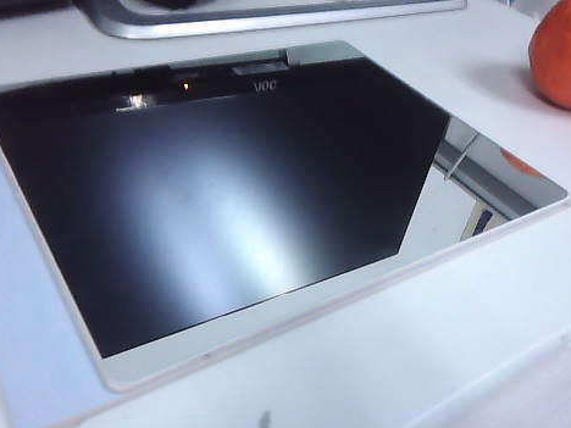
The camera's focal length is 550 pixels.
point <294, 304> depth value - 203 millimeters
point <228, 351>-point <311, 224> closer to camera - Point <228, 351>
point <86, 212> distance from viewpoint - 230 millimeters
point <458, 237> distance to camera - 245 millimeters
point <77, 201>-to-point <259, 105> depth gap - 83 millimeters
